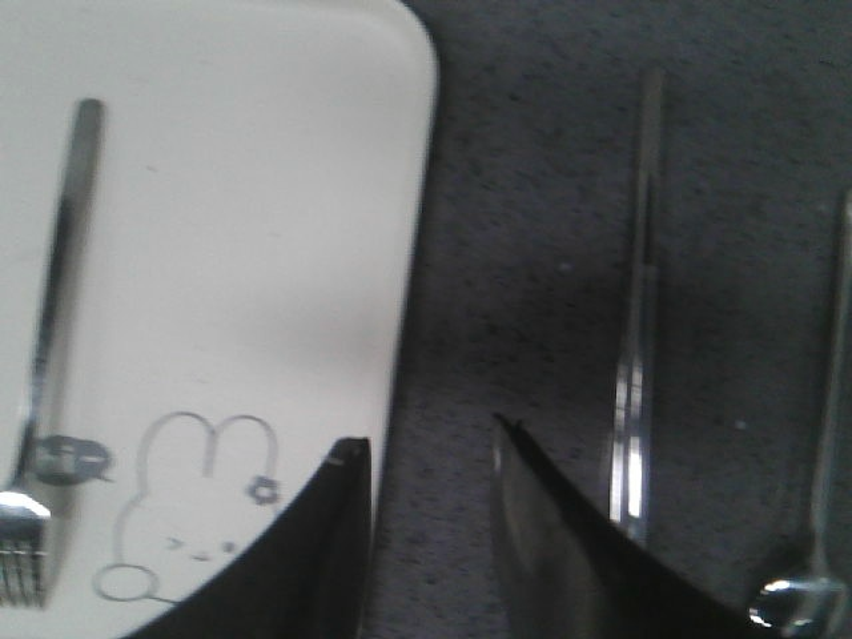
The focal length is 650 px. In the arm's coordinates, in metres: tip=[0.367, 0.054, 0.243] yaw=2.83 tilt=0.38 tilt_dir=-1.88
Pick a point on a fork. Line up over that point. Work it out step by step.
Fork: at (24, 518)
Where the gripper would land: (435, 394)
Error right in the picture ~ -0.147 m
Error up in the picture ~ -0.039 m
Picture right, in the arm's axes = (cos(yaw), sin(yaw)) = (cos(2.83), sin(2.83)) = (-0.952, 0.307)
Picture up, in the arm's axes = (-sin(yaw), cos(yaw)) = (-0.307, -0.952)
Move = error right * picture right + error up * picture up = -0.147 * (-0.952, 0.307) + (-0.039) * (-0.307, -0.952) = (0.152, -0.008) m
Goal = tip + move = (0.367, 0.054) + (0.152, -0.008) = (0.519, 0.046) m
Length of the move = sqrt(0.152**2 + (-0.008)**2) = 0.152 m
Lined up to begin with (within 0.02 m)? 0.152 >= 0.02, so no
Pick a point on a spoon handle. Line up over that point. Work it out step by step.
Spoon handle: at (820, 491)
Where the gripper would land: (435, 394)
Error right in the picture ~ 0.146 m
Error up in the picture ~ -0.040 m
Picture right, in the arm's axes = (cos(yaw), sin(yaw)) = (cos(2.83), sin(2.83)) = (-0.952, 0.307)
Picture up, in the arm's axes = (-sin(yaw), cos(yaw)) = (-0.307, -0.952)
Move = error right * picture right + error up * picture up = 0.146 * (-0.952, 0.307) + (-0.040) * (-0.307, -0.952) = (-0.127, 0.083) m
Goal = tip + move = (0.367, 0.054) + (-0.127, 0.083) = (0.240, 0.137) m
Length of the move = sqrt((-0.127)**2 + 0.083**2) = 0.152 m
Lined up to begin with (within 0.02 m)? 0.152 >= 0.02, so no
